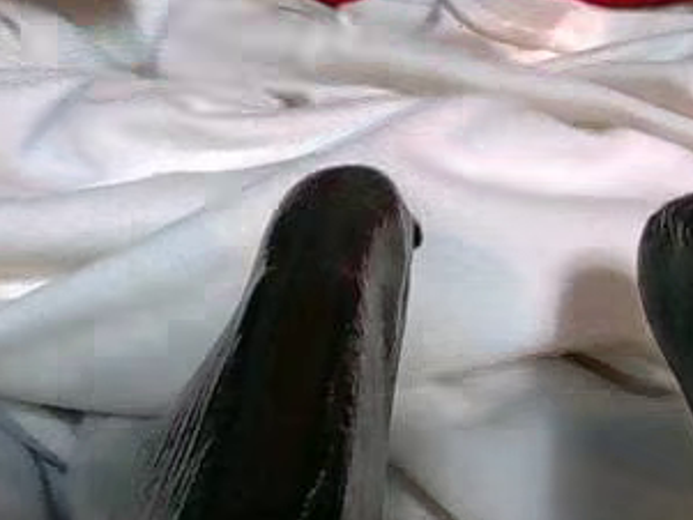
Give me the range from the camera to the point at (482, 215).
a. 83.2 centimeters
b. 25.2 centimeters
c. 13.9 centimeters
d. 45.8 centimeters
c. 13.9 centimeters
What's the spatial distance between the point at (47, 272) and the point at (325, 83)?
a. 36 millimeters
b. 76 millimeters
b. 76 millimeters
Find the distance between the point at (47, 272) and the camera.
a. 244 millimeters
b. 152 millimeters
b. 152 millimeters
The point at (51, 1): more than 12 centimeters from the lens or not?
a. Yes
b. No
a. Yes
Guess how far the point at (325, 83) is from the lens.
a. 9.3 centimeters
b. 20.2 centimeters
b. 20.2 centimeters
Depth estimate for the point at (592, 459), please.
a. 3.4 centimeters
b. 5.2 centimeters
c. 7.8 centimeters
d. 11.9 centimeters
d. 11.9 centimeters
